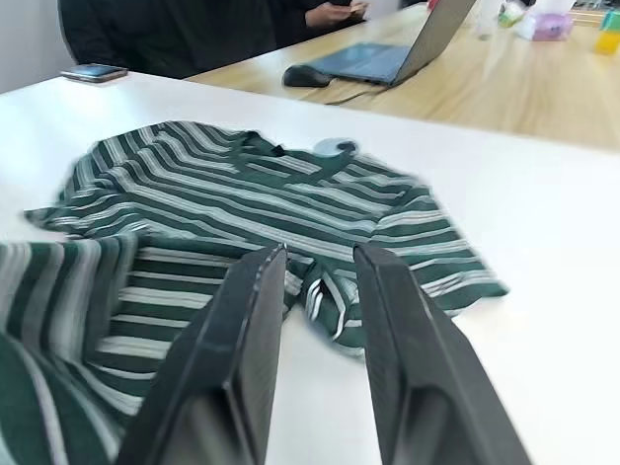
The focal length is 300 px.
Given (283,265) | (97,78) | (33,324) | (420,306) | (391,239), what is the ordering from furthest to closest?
(97,78)
(391,239)
(33,324)
(283,265)
(420,306)

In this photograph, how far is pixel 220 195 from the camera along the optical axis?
0.959 ft

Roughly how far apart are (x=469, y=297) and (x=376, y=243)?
0.073 m

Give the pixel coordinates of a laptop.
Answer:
(388,54)

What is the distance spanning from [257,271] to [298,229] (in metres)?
0.174

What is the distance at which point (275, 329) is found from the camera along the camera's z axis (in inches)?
3.13

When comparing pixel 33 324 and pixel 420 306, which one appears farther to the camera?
pixel 33 324

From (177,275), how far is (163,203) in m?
0.114

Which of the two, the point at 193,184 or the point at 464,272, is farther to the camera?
the point at 193,184

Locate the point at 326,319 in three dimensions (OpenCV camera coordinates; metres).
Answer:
(0.010, 0.052, 0.178)

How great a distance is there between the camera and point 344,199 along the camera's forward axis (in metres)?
0.277

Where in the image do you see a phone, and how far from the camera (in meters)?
(91,72), 0.709 meters

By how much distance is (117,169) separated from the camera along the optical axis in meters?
0.315

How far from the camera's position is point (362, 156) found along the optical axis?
0.331m

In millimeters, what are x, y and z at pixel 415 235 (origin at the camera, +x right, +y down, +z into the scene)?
(82, 2, 234)

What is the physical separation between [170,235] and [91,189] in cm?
12.8

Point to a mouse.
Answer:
(308,76)

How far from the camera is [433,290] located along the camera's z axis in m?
0.194

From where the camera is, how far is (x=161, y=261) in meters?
0.200

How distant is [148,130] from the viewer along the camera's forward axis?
36.2 cm
